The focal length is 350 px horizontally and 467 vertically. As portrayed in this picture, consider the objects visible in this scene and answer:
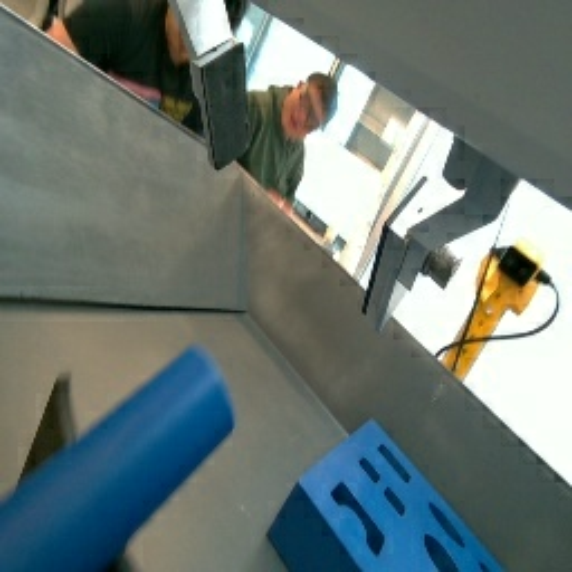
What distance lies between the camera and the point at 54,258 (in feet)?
1.091

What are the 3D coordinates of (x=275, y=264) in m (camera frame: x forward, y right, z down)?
(0.615, -0.006, -0.028)

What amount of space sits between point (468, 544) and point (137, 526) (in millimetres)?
395

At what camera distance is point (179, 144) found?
51.7 cm

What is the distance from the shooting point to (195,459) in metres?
0.154

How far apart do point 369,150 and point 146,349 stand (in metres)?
2.240

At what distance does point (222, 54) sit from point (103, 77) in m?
0.351

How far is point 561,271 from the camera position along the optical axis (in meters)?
1.318

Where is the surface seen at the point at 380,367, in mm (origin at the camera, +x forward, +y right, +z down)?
(527, 153, 93)

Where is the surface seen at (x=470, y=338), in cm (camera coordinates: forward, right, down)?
(52.8, 29.1, 6.0)

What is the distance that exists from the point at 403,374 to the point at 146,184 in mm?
411

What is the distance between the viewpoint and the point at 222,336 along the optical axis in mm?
501

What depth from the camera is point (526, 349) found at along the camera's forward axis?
1.354 m

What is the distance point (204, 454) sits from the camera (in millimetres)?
159

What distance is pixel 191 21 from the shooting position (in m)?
0.136

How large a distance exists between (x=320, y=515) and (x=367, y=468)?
128 millimetres

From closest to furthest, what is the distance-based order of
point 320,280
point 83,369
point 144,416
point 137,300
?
1. point 144,416
2. point 83,369
3. point 137,300
4. point 320,280

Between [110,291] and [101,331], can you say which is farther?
[110,291]

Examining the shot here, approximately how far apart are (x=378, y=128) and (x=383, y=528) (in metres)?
2.321

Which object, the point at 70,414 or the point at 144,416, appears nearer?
the point at 144,416

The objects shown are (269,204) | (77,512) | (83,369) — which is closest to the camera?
(77,512)

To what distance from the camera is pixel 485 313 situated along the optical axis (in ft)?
1.725

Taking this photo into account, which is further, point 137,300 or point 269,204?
point 269,204
